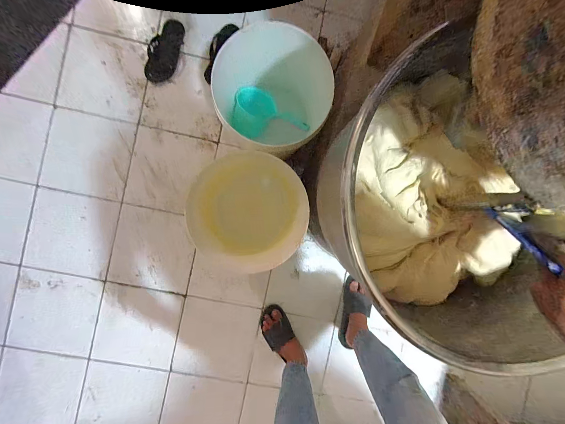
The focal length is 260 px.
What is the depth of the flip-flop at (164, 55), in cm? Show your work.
Edge pixels: (172, 18), (155, 84)
Actual size: about 24.2 cm
Size in the image = sqrt((172 - 155)^2 + (84 - 18)^2) = 68 px
Distance from the camera = focal length * actual size / size in the image = 260 * 24.2 / 68 = 92.5 cm
